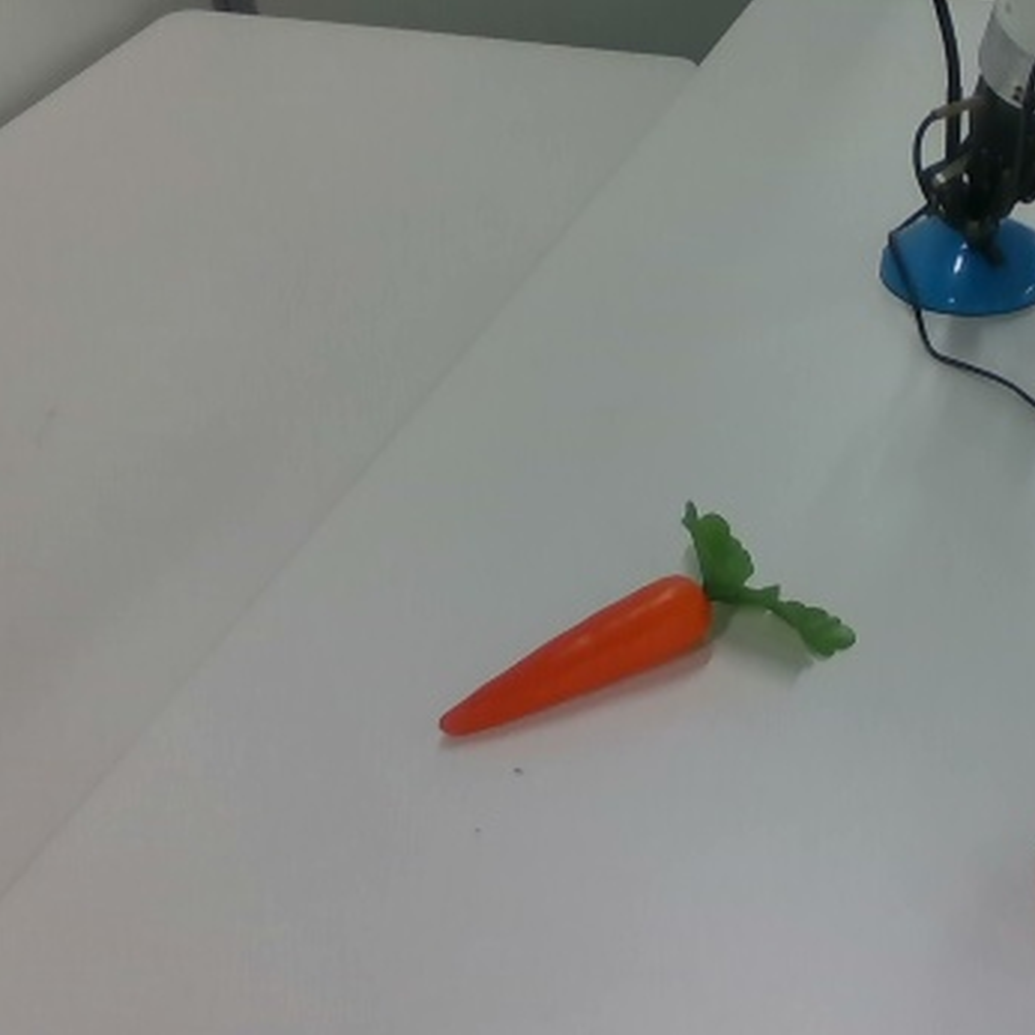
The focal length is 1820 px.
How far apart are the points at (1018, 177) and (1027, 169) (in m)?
0.01
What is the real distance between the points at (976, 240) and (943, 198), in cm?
8.8
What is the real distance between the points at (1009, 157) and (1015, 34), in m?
0.11
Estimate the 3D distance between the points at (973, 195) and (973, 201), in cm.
0.7
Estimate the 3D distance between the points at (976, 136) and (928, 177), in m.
0.05
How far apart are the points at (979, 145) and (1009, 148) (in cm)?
2.4
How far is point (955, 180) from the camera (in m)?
1.28
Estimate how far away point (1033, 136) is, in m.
1.22
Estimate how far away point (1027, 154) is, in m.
1.24
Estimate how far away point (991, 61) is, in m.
1.19
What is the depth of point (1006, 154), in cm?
124.2
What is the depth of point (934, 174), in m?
1.28
